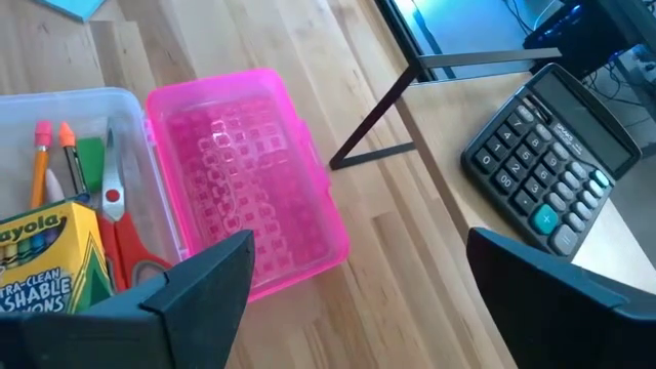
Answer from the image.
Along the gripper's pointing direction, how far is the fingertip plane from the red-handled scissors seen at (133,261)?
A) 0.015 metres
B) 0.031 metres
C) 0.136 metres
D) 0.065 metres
C) 0.136 metres
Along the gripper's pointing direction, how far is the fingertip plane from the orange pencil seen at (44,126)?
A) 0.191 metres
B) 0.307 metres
A) 0.191 metres
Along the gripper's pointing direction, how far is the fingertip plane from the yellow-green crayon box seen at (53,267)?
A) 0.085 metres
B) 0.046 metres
A) 0.085 metres
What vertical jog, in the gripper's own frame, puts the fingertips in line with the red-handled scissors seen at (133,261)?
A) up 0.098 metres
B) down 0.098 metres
B) down 0.098 metres
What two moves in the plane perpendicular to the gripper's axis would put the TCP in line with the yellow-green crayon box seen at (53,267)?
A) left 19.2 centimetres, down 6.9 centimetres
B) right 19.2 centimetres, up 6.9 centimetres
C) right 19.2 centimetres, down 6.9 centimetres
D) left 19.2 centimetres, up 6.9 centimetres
A) left 19.2 centimetres, down 6.9 centimetres
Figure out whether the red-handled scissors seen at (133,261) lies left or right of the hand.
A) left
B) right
A) left
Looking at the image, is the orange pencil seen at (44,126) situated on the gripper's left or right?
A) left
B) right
A) left
